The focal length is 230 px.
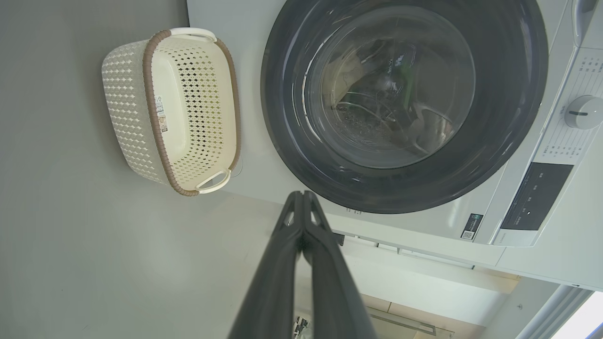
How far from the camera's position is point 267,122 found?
0.48m

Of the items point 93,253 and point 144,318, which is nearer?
point 93,253

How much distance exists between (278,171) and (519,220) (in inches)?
19.09

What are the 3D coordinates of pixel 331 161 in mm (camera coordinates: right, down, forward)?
(68, -5, 521)

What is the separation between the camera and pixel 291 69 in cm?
45.7

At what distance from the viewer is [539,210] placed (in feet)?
1.29

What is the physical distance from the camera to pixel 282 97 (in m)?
0.47

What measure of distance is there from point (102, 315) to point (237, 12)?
0.67m

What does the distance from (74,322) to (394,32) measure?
77.4cm

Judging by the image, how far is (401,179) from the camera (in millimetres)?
469

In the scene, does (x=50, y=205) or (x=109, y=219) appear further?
(x=109, y=219)

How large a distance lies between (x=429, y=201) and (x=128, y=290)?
26.36 inches

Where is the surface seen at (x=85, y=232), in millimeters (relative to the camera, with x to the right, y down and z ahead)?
(-391, 124, 397)

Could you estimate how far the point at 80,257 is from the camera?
39.0 centimetres

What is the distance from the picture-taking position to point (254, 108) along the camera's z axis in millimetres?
512

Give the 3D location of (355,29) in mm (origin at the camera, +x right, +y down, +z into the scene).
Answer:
(101, -250, 421)

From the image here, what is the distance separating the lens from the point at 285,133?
0.49m

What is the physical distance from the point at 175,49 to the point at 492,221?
26.30 inches

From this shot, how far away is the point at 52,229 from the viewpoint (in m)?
0.35

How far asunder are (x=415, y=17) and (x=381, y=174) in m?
0.29
